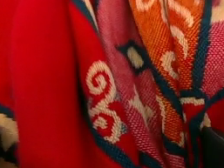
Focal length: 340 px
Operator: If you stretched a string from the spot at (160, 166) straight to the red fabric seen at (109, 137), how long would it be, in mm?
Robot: approx 22 mm
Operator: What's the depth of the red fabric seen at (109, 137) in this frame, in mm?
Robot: About 131 mm from the camera.
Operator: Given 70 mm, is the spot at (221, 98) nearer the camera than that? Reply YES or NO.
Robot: NO.
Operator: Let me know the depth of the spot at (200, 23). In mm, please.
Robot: 132 mm.
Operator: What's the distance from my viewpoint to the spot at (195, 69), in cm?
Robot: 13.0 cm, roughly.
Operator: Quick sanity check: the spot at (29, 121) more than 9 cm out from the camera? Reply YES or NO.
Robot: YES.
